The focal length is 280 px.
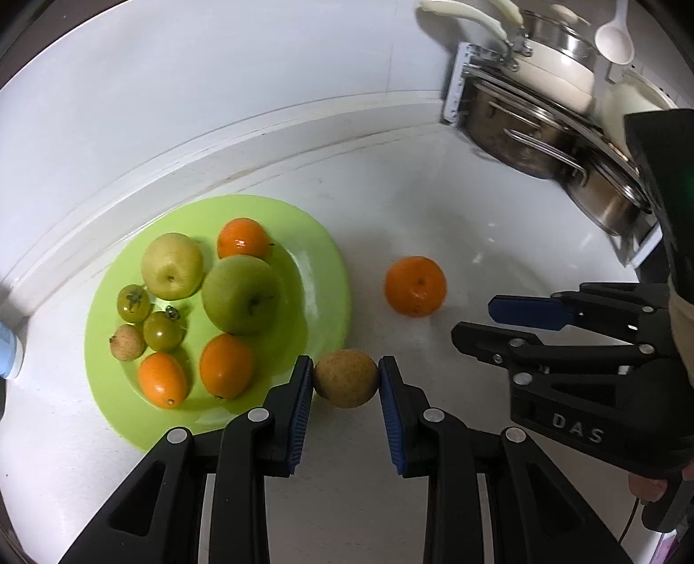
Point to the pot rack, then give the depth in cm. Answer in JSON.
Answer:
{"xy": [528, 138], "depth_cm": 27.3}

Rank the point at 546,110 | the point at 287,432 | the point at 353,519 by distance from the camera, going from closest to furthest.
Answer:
the point at 287,432
the point at 353,519
the point at 546,110

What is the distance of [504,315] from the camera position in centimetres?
15.5

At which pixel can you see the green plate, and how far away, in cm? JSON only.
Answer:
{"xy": [322, 277], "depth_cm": 18.8}

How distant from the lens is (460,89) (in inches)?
13.56

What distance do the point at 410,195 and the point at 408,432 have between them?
0.821 feet

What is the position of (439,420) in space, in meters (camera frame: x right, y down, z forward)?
(0.027, 0.040, 0.070)

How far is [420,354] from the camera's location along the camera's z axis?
175mm

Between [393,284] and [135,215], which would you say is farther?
[135,215]

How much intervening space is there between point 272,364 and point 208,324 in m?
0.06

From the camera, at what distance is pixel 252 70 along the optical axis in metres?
0.21

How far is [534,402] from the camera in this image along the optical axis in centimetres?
6.8

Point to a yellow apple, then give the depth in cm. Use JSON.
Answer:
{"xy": [172, 272], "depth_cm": 15.9}

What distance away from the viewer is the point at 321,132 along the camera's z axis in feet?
1.02

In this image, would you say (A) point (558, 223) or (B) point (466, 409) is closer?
(B) point (466, 409)

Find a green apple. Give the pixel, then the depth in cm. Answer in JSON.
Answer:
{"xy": [241, 293], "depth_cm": 14.5}

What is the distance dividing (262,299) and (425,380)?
11.4cm

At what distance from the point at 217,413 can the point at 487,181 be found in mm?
378

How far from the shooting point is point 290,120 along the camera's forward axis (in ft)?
0.93

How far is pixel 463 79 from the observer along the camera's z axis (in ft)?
1.08

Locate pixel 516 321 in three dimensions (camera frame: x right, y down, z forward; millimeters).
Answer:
(107, 23, 148)

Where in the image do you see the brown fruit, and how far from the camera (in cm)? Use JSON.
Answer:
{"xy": [347, 378], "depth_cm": 10.5}
